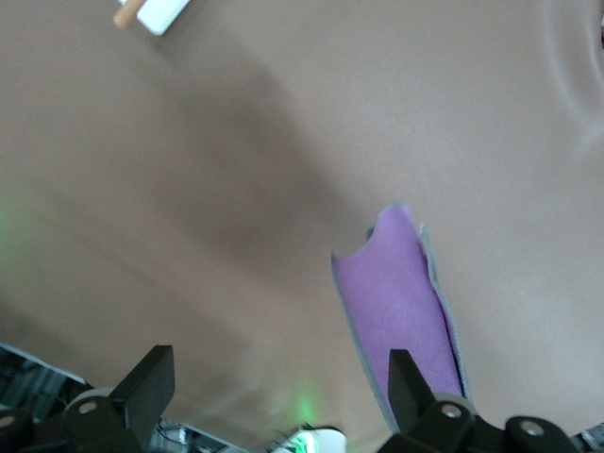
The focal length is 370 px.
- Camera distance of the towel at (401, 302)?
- 26.0 cm
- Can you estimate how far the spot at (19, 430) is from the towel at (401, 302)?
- 21.9 cm
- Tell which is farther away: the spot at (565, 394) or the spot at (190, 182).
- the spot at (565, 394)
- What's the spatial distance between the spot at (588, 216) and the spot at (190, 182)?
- 75.5 cm
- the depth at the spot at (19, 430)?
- 9.5 cm
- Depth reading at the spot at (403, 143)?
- 59.1 cm
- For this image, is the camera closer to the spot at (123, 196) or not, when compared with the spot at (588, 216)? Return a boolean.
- true
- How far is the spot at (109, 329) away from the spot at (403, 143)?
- 66.0 cm
